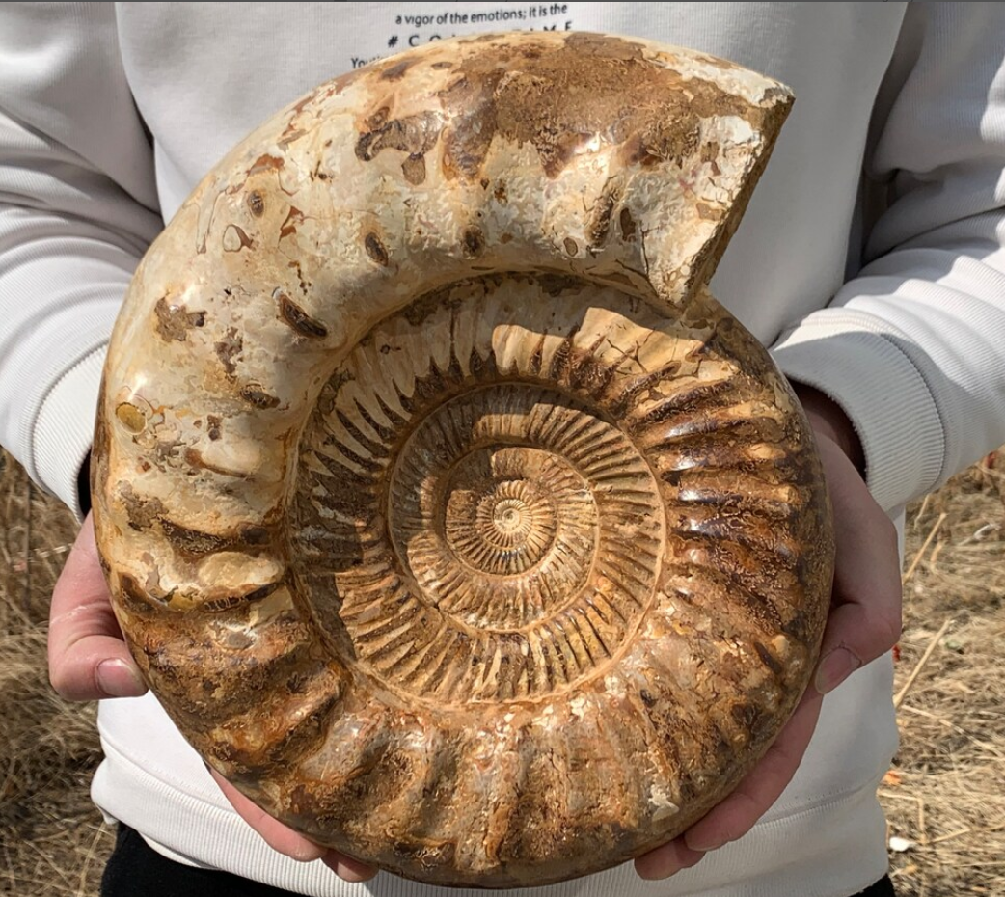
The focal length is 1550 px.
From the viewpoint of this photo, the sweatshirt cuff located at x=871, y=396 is 0.611 m away.
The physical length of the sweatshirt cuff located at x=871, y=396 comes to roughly 0.083 m.
